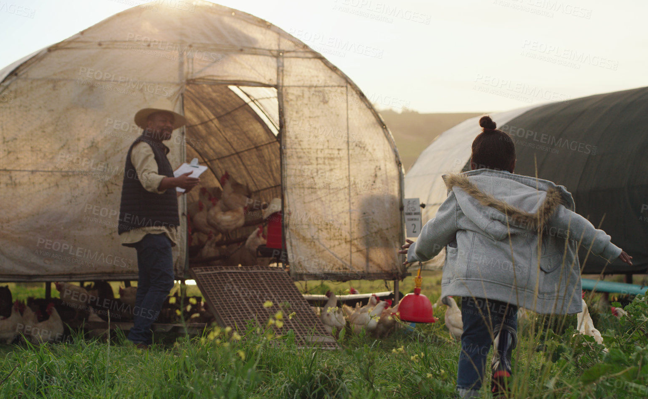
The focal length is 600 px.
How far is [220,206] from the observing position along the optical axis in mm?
9173

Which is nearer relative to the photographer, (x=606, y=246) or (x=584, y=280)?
(x=606, y=246)

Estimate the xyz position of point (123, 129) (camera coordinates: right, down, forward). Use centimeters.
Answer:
(-232, -82, 696)

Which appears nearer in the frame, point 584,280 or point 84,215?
point 84,215

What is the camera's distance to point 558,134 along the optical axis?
10.9 meters

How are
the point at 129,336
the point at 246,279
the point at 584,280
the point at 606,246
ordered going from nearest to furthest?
the point at 606,246 → the point at 129,336 → the point at 246,279 → the point at 584,280

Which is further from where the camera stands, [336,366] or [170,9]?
[170,9]

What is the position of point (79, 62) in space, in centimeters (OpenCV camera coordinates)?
(-280, -157, 689)

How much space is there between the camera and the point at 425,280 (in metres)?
16.6

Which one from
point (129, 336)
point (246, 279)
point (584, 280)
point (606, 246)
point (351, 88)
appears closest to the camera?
point (606, 246)

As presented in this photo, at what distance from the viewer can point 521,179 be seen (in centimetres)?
354

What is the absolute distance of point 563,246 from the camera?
139 inches

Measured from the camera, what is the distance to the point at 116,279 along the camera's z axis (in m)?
6.74

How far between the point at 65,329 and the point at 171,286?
2.01m

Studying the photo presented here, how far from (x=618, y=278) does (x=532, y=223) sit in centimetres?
1279

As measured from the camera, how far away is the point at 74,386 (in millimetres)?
3513

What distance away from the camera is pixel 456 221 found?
11.5 ft

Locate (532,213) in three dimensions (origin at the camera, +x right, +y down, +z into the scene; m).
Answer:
(1.13, 0.08, 3.29)

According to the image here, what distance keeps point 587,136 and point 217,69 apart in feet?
21.0

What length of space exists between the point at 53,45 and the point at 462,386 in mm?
5889

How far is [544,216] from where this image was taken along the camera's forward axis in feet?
10.8

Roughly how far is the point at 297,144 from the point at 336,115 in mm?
668

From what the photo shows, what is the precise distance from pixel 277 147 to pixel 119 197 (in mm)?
3596
